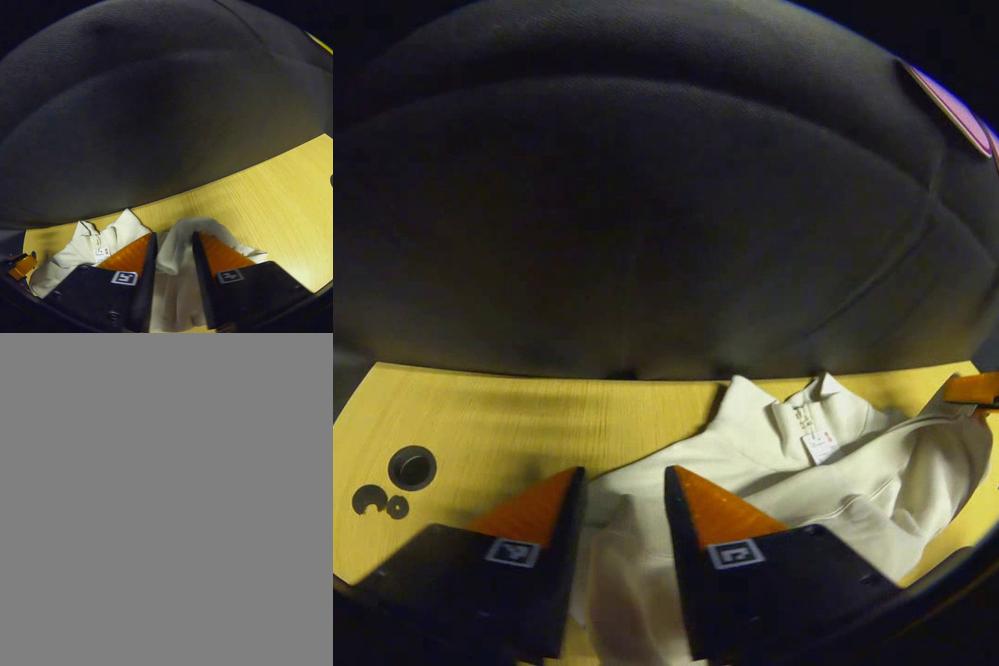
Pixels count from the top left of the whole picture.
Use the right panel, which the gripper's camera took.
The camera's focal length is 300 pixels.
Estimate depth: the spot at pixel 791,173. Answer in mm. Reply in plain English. 97 mm.
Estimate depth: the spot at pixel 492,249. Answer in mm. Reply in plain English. 117 mm.
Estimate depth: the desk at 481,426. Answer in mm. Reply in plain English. 204 mm.
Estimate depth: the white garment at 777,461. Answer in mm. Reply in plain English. 216 mm.
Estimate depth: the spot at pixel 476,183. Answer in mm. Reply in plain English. 84 mm.
